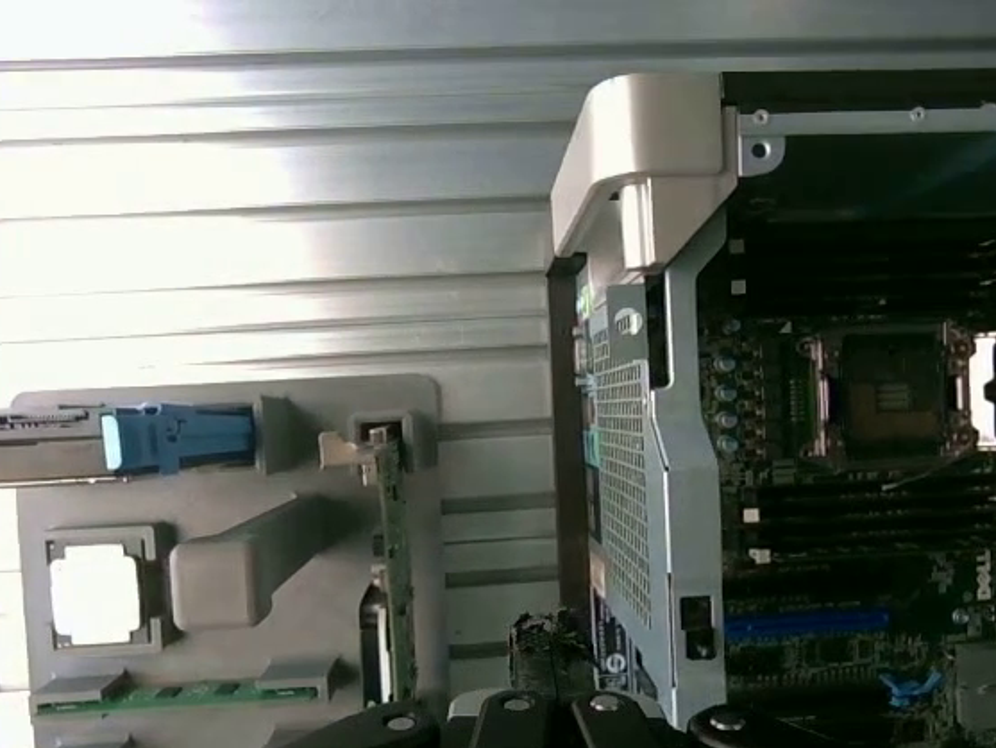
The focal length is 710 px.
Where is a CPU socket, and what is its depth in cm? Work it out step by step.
Pixel: (887, 385)
Edges: (814, 398), (968, 393)
Size in the image = sqrt((968 - 814)^2 + (398 - 393)^2) = 154 px
Physical size ≈ 8.2 cm
Distance from the camera = focal length * physical size / size in the image = 710 * 8.2 / 154 = 37.8 cm
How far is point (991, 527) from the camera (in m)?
0.368
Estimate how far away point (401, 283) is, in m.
0.375
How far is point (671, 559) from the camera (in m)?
0.215
